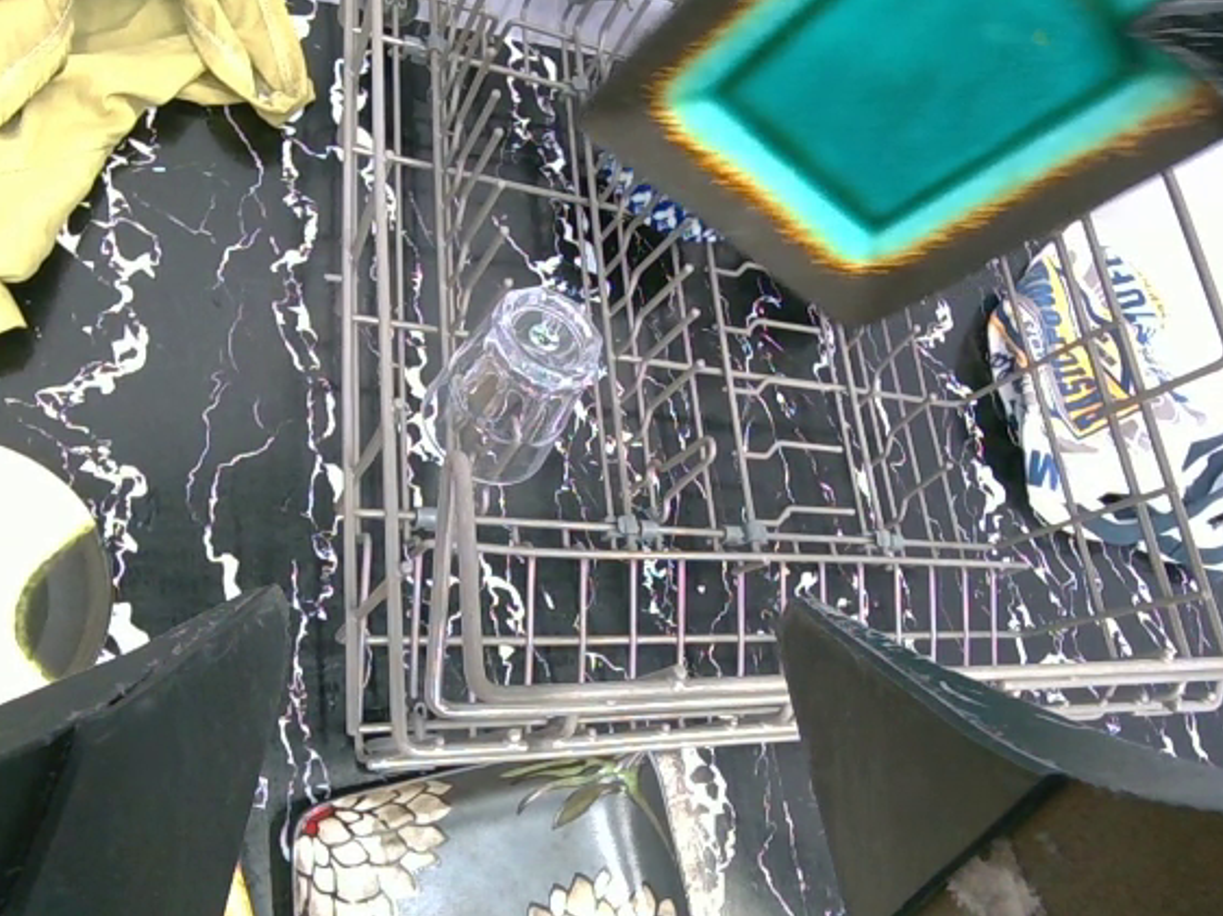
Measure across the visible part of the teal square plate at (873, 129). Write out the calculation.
True span ≈ 24.1 cm
Edge pixels: (610, 149), (1200, 149)
Span in pixels = 1200 - 610 = 590 px
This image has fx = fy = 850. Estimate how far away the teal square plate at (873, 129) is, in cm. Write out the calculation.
Depth = focal length · true span / span in pixels = 850 · 24.1 / 590 = 34.7 cm
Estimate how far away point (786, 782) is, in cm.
50.4
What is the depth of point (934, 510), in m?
0.623
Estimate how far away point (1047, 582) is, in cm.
64.4
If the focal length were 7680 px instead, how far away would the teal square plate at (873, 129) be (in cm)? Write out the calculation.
Depth = focal length · true span / span in pixels = 7680 · 24.1 / 590 = 313.7 cm
